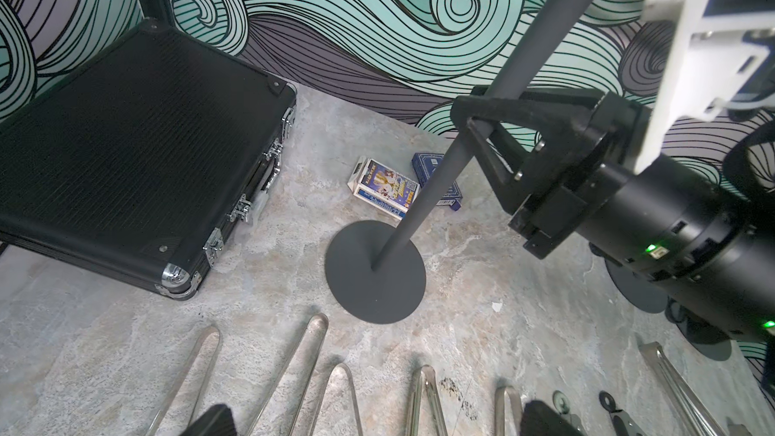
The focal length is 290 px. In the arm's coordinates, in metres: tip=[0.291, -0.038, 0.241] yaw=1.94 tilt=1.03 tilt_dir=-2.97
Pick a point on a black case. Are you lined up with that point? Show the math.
Black case: pixel (118, 178)
Where the gripper would land if lowered vertically: (302, 422)
Gap right in the image ≈ -0.213 m
Gap up in the image ≈ 0.198 m
Image right, in the arm's axes = (cos(yaw), sin(yaw)) = (cos(1.94), sin(1.94)) = (-0.361, 0.933)
Image up, in the arm's axes = (-sin(yaw), cos(yaw)) = (-0.933, -0.361)
Move = gap right · image right + gap up · image up = -0.213 · (-0.361, 0.933) + 0.198 · (-0.933, -0.361) = (-0.108, -0.270) m
New position = tip + move = (0.291, -0.038) + (-0.108, -0.270) = (0.183, -0.308) m
Length of the move = √((-0.108)² + (-0.270)²) = 0.291 m
Lined up (within 0.02 m)? 0.291 ≥ 0.02, so no
